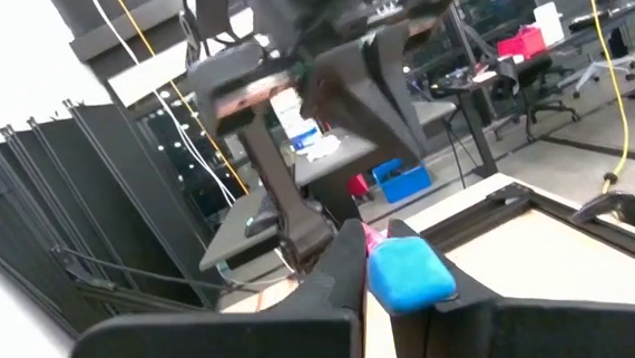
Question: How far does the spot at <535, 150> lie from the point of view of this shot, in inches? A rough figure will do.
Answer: 109 inches

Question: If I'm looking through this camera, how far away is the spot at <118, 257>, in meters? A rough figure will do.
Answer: 2.54 meters

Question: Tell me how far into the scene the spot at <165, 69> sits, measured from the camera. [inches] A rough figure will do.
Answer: 125 inches

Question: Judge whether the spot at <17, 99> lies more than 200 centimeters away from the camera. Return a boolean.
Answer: True

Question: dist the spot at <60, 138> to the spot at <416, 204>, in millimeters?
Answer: 2511 millimeters

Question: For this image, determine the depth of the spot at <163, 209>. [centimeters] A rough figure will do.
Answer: 277 centimeters

